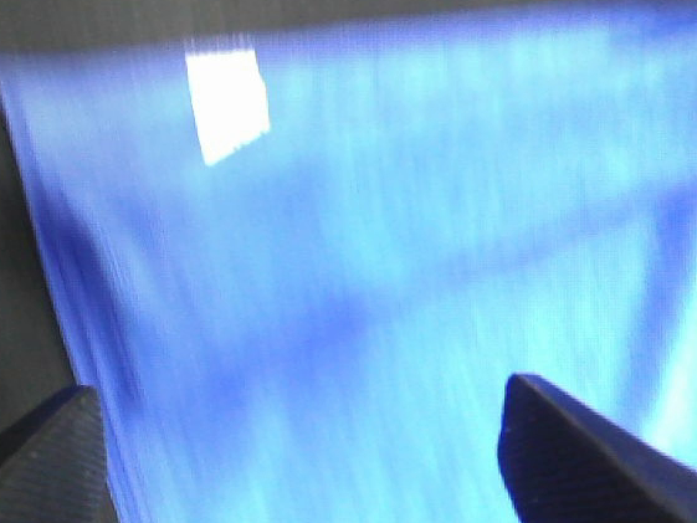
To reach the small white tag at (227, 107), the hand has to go left.
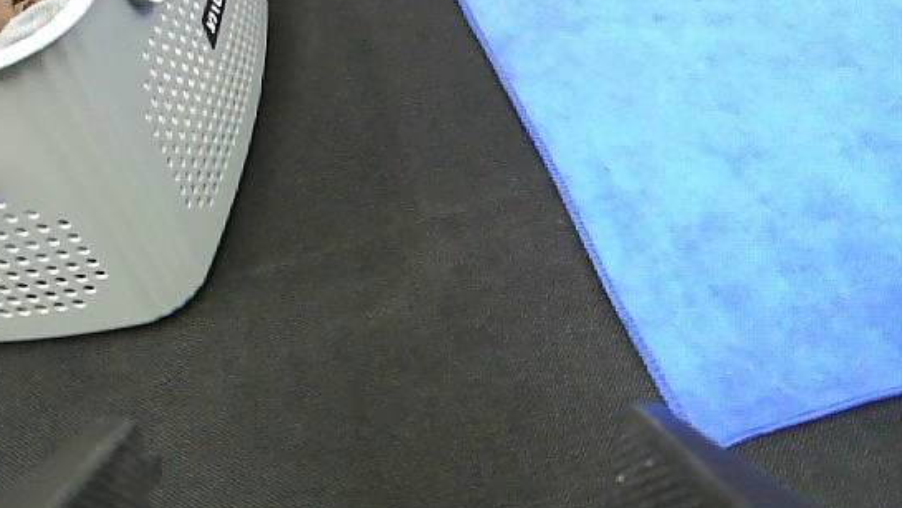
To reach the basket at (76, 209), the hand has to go left.
